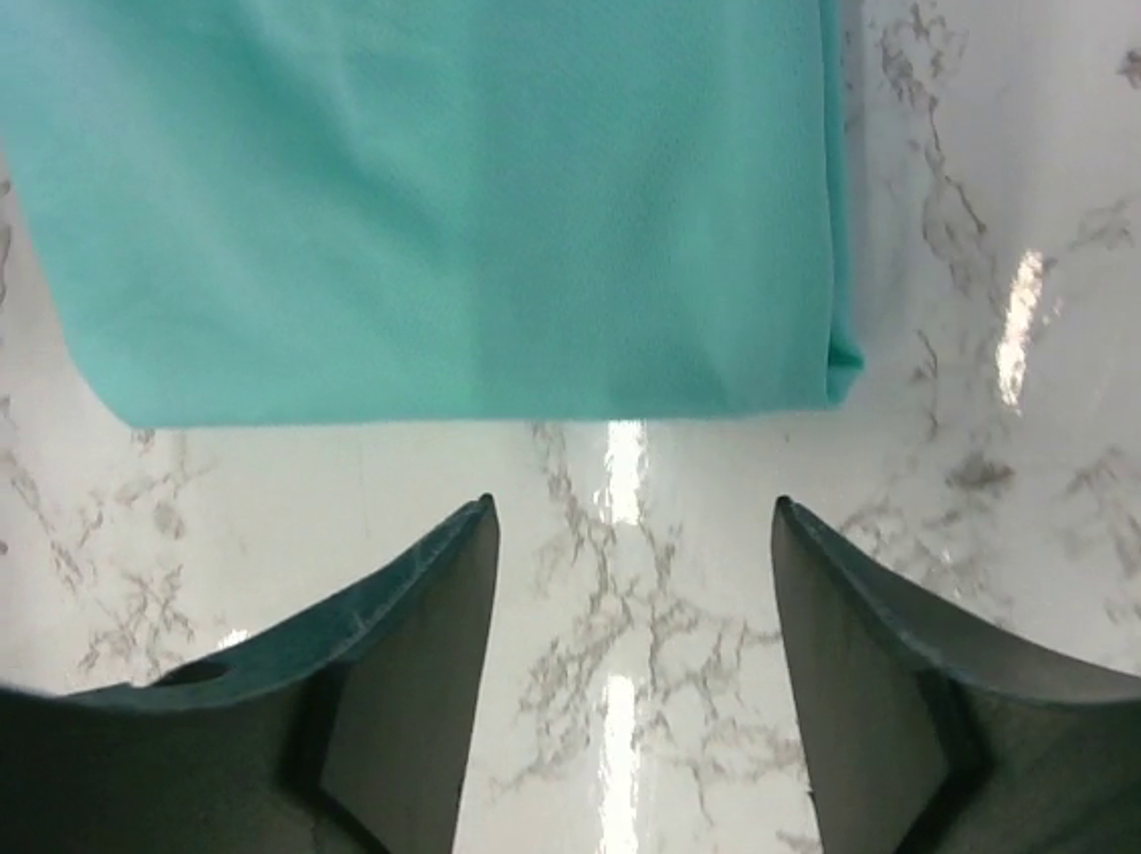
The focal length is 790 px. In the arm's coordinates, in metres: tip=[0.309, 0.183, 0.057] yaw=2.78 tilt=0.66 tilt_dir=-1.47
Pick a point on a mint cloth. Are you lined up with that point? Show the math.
Mint cloth: pixel (348, 172)
Where the gripper would land if lowered straight down: (694, 450)
Offset right in the image ~ -0.070 m
Offset up in the image ~ 0.064 m
Image right, in the arm's axes = (cos(yaw), sin(yaw)) = (cos(2.78), sin(2.78)) = (-0.935, 0.354)
Image up, in the arm's axes = (-sin(yaw), cos(yaw)) = (-0.354, -0.935)
Move = offset right * image right + offset up * image up = -0.070 * (-0.935, 0.354) + 0.064 * (-0.354, -0.935) = (0.043, -0.085) m
New position = tip + move = (0.309, 0.183) + (0.043, -0.085) = (0.352, 0.098) m
Distance to move = sqrt(0.043**2 + (-0.085)**2) = 0.095 m
Lined up (within 0.02 m)? 0.095 >= 0.02, so no
